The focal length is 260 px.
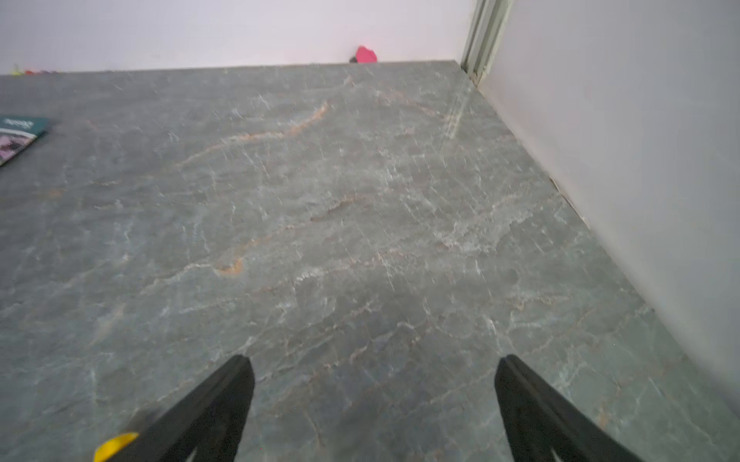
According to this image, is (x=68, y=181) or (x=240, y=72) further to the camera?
(x=240, y=72)

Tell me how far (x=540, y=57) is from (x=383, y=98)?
201mm

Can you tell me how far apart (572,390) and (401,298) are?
0.12 metres

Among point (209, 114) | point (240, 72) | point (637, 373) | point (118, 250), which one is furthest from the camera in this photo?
point (240, 72)

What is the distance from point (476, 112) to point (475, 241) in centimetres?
19.5

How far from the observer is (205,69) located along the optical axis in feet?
1.19

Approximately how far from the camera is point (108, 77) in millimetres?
334

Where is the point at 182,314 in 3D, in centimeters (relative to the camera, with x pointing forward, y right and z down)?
(17.5, -12.8, 5.7)

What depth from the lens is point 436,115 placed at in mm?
330

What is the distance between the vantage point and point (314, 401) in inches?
6.00

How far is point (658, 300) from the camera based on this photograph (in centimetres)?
20.7

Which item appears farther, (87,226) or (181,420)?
(87,226)

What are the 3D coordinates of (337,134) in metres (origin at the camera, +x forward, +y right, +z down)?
(0.297, -0.040, -0.096)

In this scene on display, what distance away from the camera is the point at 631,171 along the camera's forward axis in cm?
23.0

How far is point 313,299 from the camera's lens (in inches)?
7.34

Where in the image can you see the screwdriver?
(116, 446)

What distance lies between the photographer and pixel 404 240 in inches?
8.69
